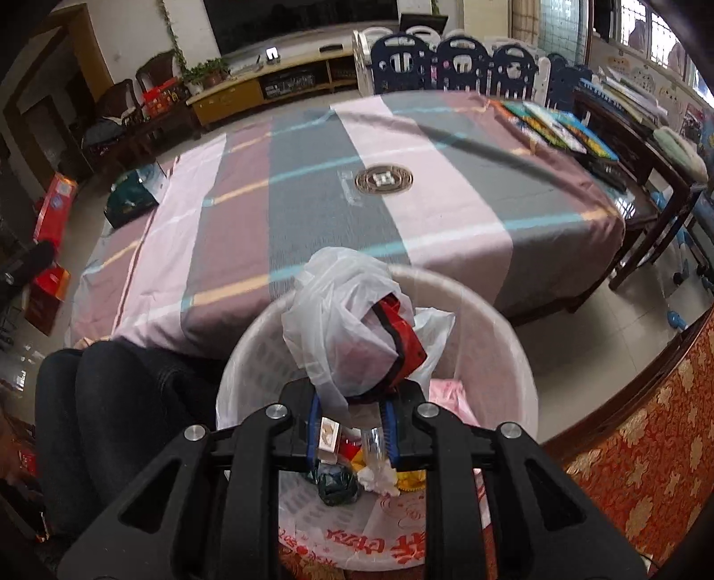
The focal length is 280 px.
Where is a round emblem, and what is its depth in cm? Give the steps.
Position in the image: (378, 178)
Edge pixels: (354, 179), (413, 179)
Apparent size = 413 − 354 = 59 px
Actual size ≈ 8.5 cm
Distance = focal length × actual size ÷ apparent size = 280 × 8.5 ÷ 59 = 40.3 cm
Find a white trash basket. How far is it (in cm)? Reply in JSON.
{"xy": [378, 524], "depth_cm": 18.8}
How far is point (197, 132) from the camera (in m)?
1.89
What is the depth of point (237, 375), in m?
0.23
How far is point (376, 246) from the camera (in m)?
0.30
